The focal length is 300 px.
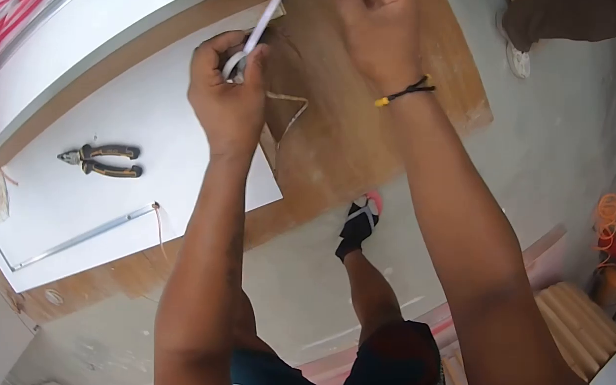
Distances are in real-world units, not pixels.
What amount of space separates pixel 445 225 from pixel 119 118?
1.705 feet

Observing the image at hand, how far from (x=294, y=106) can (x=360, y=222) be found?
440 millimetres

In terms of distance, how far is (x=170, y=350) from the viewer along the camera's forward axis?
24.8 centimetres

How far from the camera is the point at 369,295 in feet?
2.512

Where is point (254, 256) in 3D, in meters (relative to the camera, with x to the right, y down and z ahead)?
(-0.172, 0.210, 0.960)

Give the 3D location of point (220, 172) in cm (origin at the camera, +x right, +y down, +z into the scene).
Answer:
(-8.9, -2.0, 29.8)

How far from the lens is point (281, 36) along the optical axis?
0.752 m

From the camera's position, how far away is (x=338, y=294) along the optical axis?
3.804 feet

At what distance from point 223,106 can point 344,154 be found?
0.617 meters

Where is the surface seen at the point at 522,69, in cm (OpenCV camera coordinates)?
(81.6, -44.0, 85.1)

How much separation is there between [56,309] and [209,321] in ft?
4.857

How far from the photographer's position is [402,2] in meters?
0.204

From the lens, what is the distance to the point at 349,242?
988mm

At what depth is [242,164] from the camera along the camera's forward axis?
1.002ft

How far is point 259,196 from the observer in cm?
51.1

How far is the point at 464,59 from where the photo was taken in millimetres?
765

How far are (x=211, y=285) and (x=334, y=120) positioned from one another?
629 millimetres
